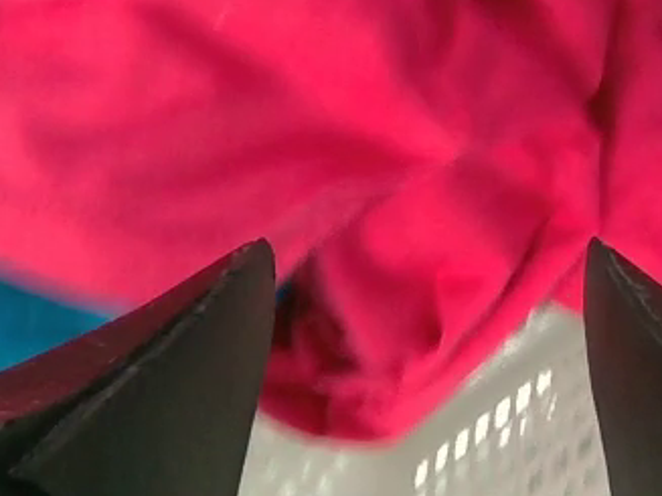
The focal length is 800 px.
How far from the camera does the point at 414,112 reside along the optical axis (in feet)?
0.649

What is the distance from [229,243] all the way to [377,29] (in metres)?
0.065

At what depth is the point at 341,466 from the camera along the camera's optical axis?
0.350 metres

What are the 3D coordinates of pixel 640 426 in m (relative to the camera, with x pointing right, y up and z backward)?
(0.039, -0.023, -0.099)

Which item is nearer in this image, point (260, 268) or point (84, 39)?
point (260, 268)

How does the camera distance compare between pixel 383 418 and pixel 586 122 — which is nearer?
pixel 586 122

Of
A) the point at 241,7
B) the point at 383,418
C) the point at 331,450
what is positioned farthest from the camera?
the point at 331,450

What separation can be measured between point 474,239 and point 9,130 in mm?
125

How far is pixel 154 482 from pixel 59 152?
0.406ft

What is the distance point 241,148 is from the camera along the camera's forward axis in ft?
0.664

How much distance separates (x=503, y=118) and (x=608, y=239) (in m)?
0.056

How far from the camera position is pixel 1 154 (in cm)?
20.6

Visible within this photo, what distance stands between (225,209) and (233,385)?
82 mm

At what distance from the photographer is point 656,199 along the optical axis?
0.721 ft

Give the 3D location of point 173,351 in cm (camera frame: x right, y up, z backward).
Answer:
(-1.9, -1.2, -10.2)

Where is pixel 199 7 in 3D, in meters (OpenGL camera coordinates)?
(-0.031, 0.057, -0.189)

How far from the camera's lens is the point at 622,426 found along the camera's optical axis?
11.0cm

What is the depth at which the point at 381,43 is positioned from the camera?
190 mm

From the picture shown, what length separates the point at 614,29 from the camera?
21.4 cm

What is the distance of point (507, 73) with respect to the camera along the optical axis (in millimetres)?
202

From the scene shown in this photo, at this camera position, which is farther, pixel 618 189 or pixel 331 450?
pixel 331 450

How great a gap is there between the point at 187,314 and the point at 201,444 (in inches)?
0.72

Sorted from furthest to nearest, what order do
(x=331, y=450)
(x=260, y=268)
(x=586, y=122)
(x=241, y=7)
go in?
(x=331, y=450), (x=586, y=122), (x=241, y=7), (x=260, y=268)
